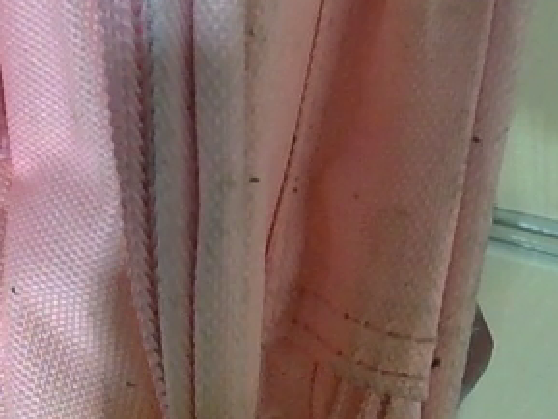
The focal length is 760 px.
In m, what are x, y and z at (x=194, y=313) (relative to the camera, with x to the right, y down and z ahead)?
(-0.009, 0.011, 0.079)

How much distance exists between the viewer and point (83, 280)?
92 millimetres

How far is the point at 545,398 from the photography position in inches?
29.57

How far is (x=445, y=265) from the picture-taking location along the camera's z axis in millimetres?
102

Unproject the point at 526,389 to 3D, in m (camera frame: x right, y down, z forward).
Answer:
(0.238, 0.174, 0.761)

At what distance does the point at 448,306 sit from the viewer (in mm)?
103

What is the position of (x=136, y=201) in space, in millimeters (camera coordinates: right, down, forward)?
(-15, -1, 77)

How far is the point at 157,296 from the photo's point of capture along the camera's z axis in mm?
79

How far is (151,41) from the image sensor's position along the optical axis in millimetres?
74

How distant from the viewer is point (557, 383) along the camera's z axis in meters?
0.757

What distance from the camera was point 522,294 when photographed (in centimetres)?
81.8

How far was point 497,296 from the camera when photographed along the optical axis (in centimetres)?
82.3
